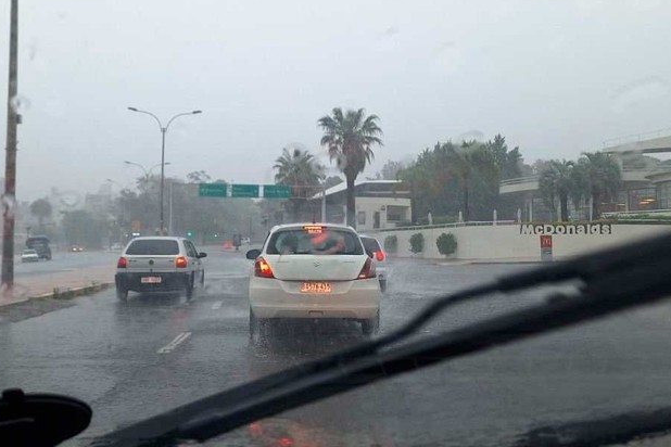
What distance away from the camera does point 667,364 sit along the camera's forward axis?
6.48 metres

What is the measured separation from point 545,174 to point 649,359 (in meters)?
4.02

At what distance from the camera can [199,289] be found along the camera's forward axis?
65.4 feet

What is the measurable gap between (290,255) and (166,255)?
30.8ft

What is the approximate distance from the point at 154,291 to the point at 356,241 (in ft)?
29.5

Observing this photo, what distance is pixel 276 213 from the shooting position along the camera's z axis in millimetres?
34412

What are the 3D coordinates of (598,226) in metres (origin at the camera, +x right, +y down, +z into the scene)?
(2.22, 0.02, 7.48)

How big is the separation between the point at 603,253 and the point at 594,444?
87 cm

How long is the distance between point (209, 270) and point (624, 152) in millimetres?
20453

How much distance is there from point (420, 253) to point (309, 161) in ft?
18.3

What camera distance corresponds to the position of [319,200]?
25.8 metres

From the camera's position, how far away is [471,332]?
4026 millimetres

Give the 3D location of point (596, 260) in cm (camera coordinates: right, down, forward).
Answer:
(114, 16, 387)

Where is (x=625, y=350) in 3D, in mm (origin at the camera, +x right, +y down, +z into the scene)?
(2231, 980, 6847)

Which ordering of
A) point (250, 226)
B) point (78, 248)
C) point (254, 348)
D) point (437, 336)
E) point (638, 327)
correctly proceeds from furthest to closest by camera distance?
point (78, 248)
point (250, 226)
point (254, 348)
point (638, 327)
point (437, 336)

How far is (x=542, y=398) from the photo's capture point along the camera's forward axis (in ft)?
17.0

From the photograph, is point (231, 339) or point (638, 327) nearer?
point (638, 327)

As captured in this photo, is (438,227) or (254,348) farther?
(438,227)

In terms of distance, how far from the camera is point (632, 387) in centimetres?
545

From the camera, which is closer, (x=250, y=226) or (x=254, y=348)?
(x=254, y=348)

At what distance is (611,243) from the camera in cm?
419

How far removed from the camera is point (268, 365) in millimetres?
7676

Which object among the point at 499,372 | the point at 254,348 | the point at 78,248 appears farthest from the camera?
the point at 78,248
